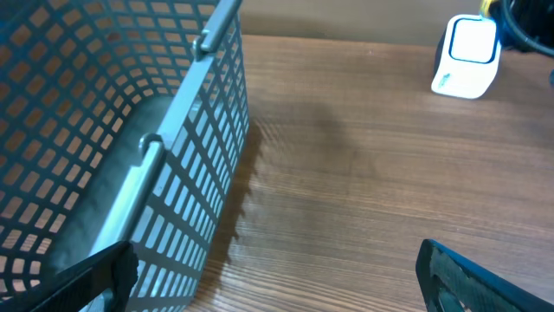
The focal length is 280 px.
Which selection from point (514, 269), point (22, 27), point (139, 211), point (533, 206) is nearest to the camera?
point (139, 211)

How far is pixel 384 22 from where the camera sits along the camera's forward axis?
58.5 centimetres

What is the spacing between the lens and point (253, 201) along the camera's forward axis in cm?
45.5

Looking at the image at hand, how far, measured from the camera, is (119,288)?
8.6cm

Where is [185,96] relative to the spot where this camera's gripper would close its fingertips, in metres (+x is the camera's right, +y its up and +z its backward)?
(-0.068, 0.079, -0.116)

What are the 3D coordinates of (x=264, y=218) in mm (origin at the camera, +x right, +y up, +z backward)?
(-20, -97, -439)

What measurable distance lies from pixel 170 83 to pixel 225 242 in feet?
0.97

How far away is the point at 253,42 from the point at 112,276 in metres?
0.64

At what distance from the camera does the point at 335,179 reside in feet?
1.51

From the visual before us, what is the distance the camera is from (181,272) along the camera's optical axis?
298mm

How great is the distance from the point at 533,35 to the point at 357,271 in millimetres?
356

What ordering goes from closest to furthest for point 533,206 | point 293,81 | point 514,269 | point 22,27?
point 22,27 < point 514,269 < point 533,206 < point 293,81

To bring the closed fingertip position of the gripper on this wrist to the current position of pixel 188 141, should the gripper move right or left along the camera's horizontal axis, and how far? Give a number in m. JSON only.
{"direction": "left", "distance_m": 0.079}

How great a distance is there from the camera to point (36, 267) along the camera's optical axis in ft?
1.25

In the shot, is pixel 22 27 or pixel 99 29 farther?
pixel 99 29

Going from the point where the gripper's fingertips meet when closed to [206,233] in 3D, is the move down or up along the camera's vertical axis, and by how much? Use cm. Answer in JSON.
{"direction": "down", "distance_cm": 6.4}

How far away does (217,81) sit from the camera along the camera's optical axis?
292 mm

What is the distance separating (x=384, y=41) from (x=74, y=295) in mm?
687

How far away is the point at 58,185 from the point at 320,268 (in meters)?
0.40

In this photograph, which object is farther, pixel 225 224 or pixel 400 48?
pixel 400 48

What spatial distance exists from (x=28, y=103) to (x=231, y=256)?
33.5cm

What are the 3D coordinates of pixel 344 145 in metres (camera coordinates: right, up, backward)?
(0.118, 0.020, -0.491)

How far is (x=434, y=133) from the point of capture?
487 millimetres

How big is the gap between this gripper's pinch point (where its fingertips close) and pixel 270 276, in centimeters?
33.0

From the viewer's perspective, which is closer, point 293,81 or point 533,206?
point 533,206

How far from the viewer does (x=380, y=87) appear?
54.8 cm

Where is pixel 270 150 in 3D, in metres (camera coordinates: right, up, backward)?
(-0.012, 0.011, -0.500)
